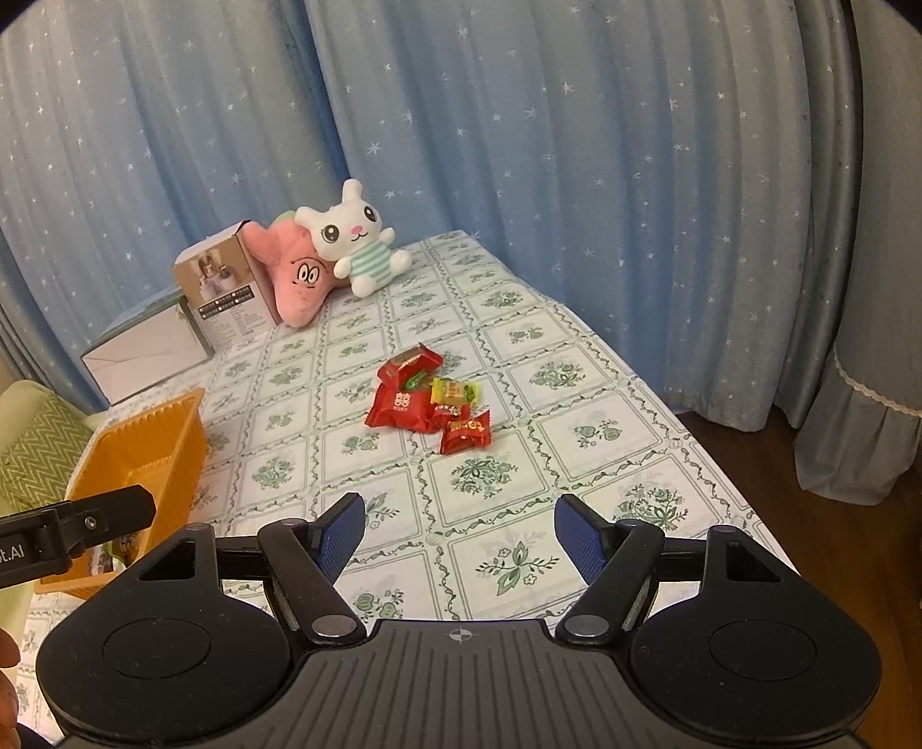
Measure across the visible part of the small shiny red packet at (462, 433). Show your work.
Actual size: about 4.2 cm
Opposite edges: (442, 438), (489, 427)
Size in the image = sqrt((489 - 442)^2 + (438 - 427)^2) = 48 px
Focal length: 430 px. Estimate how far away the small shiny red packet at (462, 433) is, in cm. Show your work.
Distance = focal length * actual size / size in the image = 430 * 4.2 / 48 = 37.6 cm
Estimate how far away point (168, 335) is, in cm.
63.4
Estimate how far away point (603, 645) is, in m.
0.05
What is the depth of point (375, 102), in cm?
67.1
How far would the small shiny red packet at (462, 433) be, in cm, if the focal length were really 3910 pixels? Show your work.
Distance = focal length * actual size / size in the image = 3910 * 4.2 / 48 = 342.1 cm
